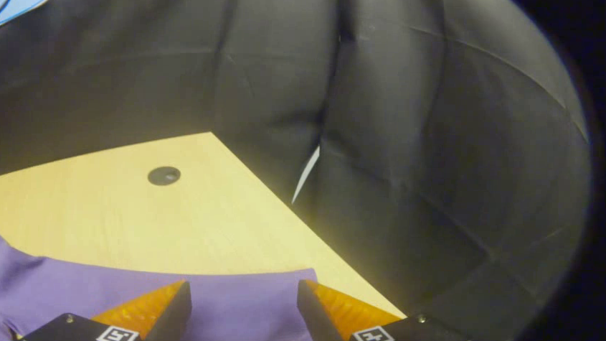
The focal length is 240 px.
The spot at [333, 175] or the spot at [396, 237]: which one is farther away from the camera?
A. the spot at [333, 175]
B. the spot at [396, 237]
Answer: A.
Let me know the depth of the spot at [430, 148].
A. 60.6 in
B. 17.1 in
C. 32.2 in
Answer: B.
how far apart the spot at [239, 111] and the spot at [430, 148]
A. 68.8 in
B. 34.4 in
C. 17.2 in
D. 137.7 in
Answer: C.
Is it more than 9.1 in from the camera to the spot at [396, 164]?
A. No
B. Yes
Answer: B.
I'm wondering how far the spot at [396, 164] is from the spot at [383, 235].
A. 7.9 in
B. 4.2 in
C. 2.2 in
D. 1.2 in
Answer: A.
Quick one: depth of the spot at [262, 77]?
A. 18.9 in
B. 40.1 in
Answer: A.
